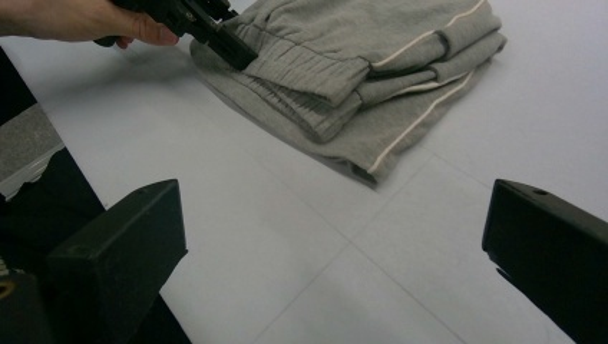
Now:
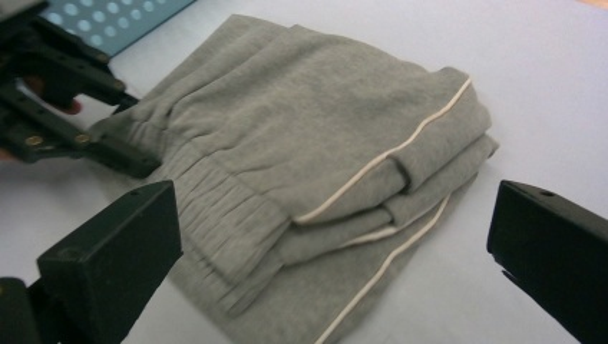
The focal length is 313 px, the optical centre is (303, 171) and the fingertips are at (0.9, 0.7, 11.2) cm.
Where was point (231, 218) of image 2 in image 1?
[324, 73]
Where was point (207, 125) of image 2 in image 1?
[295, 27]
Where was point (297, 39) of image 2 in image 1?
out of view
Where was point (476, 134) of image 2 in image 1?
[492, 26]
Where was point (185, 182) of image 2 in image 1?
[283, 61]
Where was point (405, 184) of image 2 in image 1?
[445, 51]
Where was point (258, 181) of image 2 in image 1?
[340, 55]
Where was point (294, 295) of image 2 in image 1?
[367, 129]
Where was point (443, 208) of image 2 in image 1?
[469, 78]
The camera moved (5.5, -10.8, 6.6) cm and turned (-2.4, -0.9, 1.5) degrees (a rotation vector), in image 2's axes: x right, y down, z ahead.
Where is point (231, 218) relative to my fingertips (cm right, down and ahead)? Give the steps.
Same point in image 1: (324, 73)
Lens distortion: small
With the camera's turn undone = (324, 73) rotated by (2.4, 0.9, -1.5) degrees = (326, 58)
Disparity in y = 58 - 218 = -160 px
Pixels from centre = 58 - 171 = -113 px
Depth = (focal length * move down - pixels from centre * move ahead) / disparity = (313 * (-10.8) - (-113) * 6.6) / (-160) = (-3380.4 - (-745.8)) / (-160) = -2634.6 / (-160) = 16.5 cm
Right of the camera = (x - centre x) * depth / focal length = (231 - 303) * 16.5 / 313 = -3.8 cm
Down from the camera = (y - centre y) * depth / focal length = (218 - 171) * 16.5 / 313 = 2.5 cm
From the fingertips = (right, down, depth) - fingertips = (-3.8, 2.5, 16.5) - (0.9, 0.7, 11.2) = (-4.7, 1.8, 5.3) cm
Would the fingertips close on that exact spot? no
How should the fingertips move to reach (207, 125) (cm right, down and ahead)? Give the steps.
Same point in image 1: (295, 27)
Lens distortion: small
With the camera's turn undone = (295, 27) rotated by (2.4, 0.9, -1.5) degrees = (296, 11)
Disparity in y = 11 - 125 = -114 px
Pixels from centre = 11 - 171 = -160 px
Depth = (focal length * move down - pixels from centre * move ahead) / disparity = (313 * (-10.8) - (-160) * 6.6) / (-114) = (-3380.4 - (-1056)) / (-114) = -2324.4 / (-114) = 20.4 cm
Right of the camera = (x - centre x) * depth / focal length = (207 - 303) * 20.4 / 313 = -6.3 cm
Down from the camera = (y - centre y) * depth / focal length = (125 - 171) * 20.4 / 313 = -3.0 cm
From the fingertips = (right, down, depth) - fingertips = (-6.3, -3.0, 20.4) - (0.9, 0.7, 11.2) = (-7.2, -3.7, 9.2) cm
Would the fingertips close on that exact spot? no
